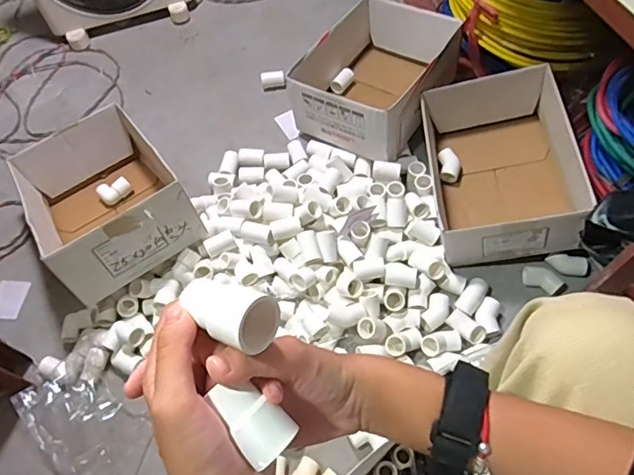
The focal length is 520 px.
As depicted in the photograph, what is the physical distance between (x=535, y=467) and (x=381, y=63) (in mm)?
957

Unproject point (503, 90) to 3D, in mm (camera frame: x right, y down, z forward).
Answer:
(338, -266, 926)

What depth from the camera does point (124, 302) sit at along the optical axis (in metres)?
0.838

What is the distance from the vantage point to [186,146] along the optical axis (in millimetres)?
1032

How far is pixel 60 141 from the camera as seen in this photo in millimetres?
929

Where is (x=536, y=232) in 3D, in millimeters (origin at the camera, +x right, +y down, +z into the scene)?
(332, -9, 778)

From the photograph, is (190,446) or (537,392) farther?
(537,392)

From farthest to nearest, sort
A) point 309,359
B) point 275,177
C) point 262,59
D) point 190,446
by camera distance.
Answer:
point 262,59
point 275,177
point 309,359
point 190,446

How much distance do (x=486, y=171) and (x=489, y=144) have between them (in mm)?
57

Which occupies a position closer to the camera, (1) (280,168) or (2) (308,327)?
(2) (308,327)

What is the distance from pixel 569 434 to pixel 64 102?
3.767 feet

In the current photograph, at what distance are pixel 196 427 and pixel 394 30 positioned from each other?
100.1 cm

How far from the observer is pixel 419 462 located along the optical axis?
0.324 metres

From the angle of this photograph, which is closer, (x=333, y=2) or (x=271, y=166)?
(x=271, y=166)

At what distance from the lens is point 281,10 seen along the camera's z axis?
1.215 meters

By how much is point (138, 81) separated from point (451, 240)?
2.569 ft

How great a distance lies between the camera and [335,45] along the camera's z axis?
103.2 centimetres

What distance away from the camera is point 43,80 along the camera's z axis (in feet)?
3.752

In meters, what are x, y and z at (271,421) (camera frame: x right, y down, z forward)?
(-0.024, 0.098, 0.277)

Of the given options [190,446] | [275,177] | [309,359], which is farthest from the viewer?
[275,177]

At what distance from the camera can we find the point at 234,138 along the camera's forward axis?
1024 mm

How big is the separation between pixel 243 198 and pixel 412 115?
0.334 metres

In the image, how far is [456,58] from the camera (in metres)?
1.039
